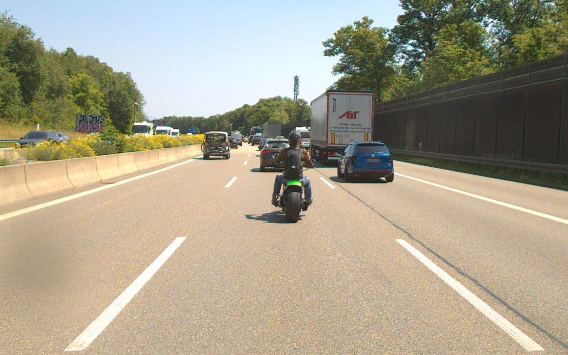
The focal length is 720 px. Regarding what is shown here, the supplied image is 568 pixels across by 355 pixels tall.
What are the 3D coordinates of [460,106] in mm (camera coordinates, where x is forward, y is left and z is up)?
(44353, -10967, 4210)

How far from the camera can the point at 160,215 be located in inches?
573

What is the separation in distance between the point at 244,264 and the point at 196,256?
0.88 meters

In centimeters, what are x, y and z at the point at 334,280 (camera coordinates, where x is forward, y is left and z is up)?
(796, -56, -108)

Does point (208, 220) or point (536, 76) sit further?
point (536, 76)

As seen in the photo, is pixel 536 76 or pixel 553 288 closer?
pixel 553 288

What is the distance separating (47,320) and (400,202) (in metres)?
12.6

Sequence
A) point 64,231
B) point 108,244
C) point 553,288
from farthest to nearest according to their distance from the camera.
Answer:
1. point 64,231
2. point 108,244
3. point 553,288

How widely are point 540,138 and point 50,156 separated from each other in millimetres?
20588

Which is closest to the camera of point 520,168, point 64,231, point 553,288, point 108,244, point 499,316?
point 499,316

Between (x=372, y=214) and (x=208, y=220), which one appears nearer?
(x=208, y=220)

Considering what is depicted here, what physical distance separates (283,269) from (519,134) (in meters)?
28.2

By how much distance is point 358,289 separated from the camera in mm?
7461

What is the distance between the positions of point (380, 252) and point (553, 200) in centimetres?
1040

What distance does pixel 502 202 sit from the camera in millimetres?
17967

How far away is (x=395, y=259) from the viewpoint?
30.7 ft

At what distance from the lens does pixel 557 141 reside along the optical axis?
2969cm

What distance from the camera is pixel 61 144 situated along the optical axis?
23.7 metres

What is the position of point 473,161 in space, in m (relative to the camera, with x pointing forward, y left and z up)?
(37.64, -9.93, 0.79)

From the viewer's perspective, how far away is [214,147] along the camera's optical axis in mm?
48211

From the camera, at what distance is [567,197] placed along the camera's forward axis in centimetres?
1938

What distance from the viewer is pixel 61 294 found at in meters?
7.16

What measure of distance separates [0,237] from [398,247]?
6000mm
